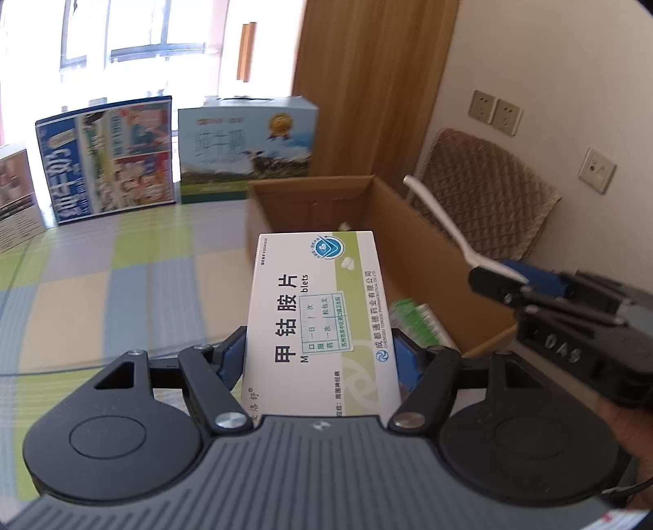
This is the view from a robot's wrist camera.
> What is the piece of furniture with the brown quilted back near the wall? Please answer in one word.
Chair.
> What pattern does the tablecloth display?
The tablecloth displays a plaid pattern in pastel colours.
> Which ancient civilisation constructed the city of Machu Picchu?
The Inca civilisation.
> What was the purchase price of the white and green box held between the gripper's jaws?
The purchase price cannot be determined from the photo.
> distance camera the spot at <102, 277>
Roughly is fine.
15 inches
